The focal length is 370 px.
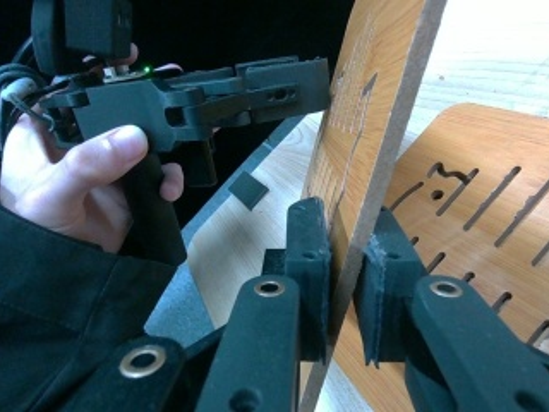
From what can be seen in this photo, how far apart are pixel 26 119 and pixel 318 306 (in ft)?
0.626

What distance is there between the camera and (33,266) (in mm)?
175

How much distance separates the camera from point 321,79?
0.562 feet

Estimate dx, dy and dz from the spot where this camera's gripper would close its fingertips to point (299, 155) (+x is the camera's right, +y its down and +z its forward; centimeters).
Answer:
(0.1, -4.5, 17.0)

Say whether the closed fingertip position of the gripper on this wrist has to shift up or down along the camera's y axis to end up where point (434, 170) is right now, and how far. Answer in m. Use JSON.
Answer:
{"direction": "up", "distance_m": 0.024}

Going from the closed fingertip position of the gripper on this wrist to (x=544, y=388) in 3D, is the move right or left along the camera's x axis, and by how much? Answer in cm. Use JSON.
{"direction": "right", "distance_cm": 1.7}

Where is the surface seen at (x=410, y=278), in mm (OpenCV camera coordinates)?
(28, 15, 74)

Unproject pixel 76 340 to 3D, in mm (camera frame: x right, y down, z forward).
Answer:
(-95, 65, 187)

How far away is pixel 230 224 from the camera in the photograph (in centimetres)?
28.7

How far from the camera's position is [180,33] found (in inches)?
38.10

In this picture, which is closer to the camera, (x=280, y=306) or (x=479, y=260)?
(x=280, y=306)

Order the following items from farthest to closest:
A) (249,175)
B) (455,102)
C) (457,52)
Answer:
(249,175) → (457,52) → (455,102)

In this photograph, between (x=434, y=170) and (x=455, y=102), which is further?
(x=455, y=102)

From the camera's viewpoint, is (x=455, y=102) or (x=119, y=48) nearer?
(x=119, y=48)

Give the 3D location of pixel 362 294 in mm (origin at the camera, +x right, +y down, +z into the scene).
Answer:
(20, 20, 83)

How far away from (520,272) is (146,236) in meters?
0.183

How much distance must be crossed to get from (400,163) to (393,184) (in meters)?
0.014

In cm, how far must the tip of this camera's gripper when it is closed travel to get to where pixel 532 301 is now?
7.6

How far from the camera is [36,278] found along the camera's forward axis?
0.176 meters

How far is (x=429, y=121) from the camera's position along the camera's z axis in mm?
211

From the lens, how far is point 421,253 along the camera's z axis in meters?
0.159

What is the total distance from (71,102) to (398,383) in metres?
0.177

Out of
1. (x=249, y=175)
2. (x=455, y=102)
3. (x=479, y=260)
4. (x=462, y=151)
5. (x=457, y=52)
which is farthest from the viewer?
(x=249, y=175)

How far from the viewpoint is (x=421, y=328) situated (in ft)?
0.207

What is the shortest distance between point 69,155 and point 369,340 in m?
0.151

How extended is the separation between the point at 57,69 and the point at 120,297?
4.40 inches

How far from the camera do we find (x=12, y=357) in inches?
7.07
